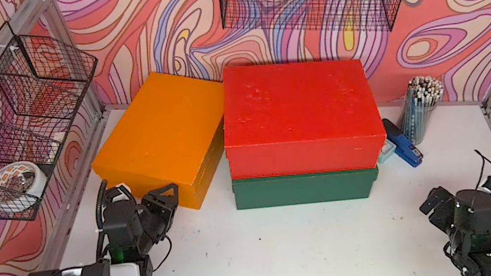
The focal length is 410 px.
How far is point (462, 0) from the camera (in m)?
1.018
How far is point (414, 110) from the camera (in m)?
1.040
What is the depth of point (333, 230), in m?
0.979
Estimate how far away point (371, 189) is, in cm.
100.5
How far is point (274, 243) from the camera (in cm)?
95.8
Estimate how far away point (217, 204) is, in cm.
101.1
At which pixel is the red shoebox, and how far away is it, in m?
(278, 116), 0.887 m
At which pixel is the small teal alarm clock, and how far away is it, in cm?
(389, 148), 109.3 cm
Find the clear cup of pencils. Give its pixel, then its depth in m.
(424, 92), 1.007 m
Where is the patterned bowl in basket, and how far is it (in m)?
(13, 188), 0.711 m
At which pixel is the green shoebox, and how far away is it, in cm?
(358, 184), 94.3 cm
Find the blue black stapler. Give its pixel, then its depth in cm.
(402, 145), 109.3 cm
